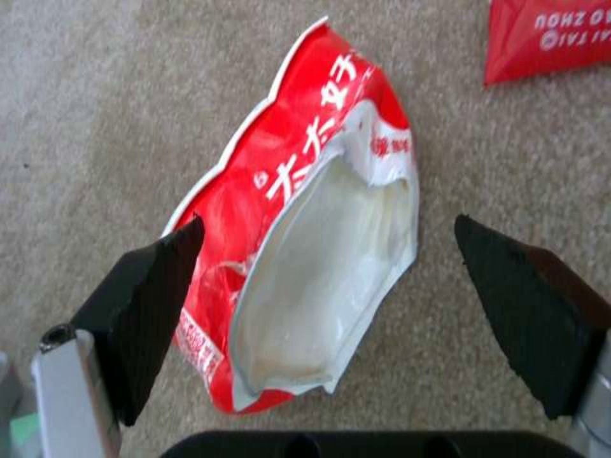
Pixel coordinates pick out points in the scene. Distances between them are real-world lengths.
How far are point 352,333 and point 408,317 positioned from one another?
29 mm

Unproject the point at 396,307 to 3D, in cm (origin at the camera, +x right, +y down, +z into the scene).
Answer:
(4.6, 3.0, 15.7)

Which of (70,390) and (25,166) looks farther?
(25,166)

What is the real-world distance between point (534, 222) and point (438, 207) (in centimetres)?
4.3

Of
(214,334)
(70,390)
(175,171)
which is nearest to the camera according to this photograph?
(70,390)

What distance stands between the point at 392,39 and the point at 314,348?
147 mm

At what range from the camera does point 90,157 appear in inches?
9.85

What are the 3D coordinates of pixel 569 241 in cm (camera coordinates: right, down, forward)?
(12.1, 0.4, 14.0)

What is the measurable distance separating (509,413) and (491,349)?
0.021m

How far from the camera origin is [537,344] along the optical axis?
83mm

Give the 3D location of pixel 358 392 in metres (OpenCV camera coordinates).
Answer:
(0.026, 0.061, 0.154)

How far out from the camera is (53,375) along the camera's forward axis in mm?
62

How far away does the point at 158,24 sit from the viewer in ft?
0.862

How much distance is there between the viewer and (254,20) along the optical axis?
23.1 centimetres

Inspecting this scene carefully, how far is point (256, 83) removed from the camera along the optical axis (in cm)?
21.6

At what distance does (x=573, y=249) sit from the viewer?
14.0 cm

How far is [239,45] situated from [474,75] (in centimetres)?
16.0

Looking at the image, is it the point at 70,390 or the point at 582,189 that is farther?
the point at 582,189

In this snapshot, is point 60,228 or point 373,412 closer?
point 373,412

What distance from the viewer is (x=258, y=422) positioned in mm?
166

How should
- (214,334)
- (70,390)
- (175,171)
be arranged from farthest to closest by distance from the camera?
1. (175,171)
2. (214,334)
3. (70,390)

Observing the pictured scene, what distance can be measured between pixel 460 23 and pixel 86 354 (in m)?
0.212

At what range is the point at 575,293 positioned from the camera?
77 mm
